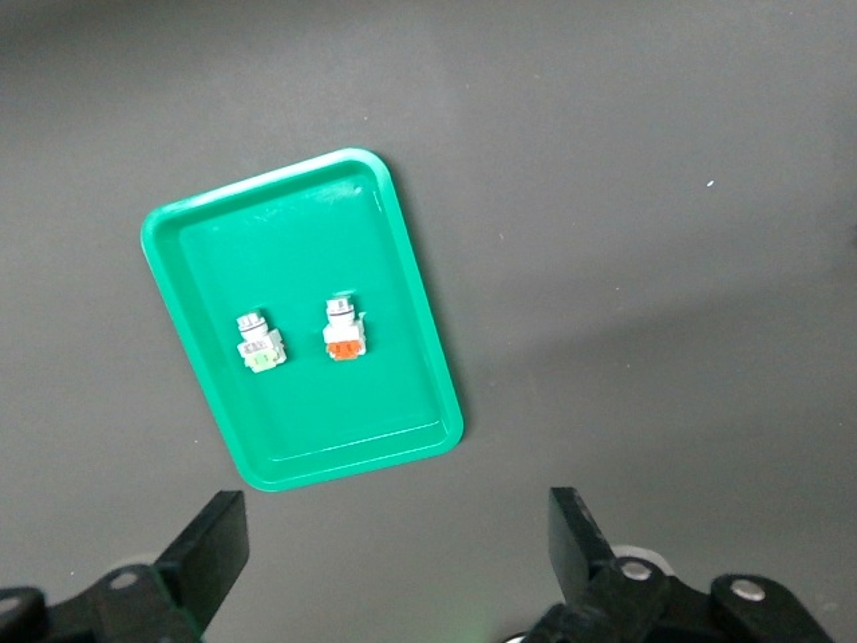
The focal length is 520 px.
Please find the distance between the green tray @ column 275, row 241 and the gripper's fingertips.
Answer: about 435 millimeters
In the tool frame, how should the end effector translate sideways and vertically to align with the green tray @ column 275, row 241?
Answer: left 155 millimeters, up 118 millimeters
